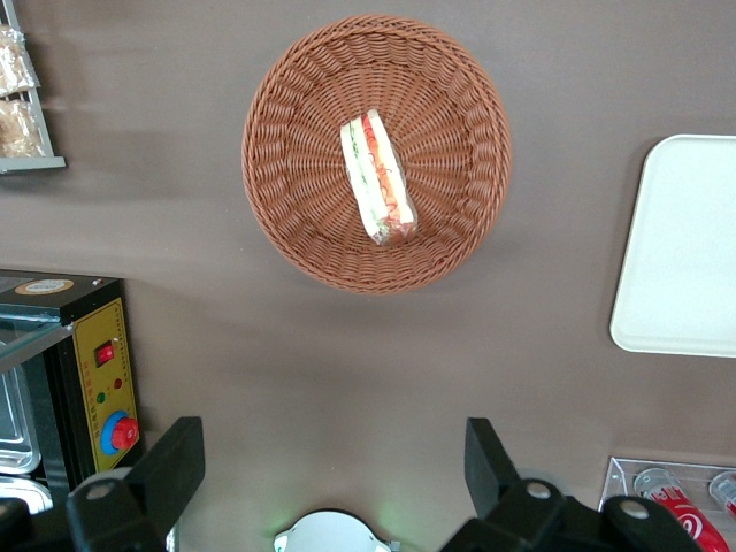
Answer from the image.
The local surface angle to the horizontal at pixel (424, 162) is 2°.
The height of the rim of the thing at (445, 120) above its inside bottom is 4 cm.
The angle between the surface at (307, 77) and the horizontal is 58°.
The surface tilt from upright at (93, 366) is 1°.
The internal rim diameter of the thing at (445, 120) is 27 cm.
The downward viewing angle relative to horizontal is 72°.
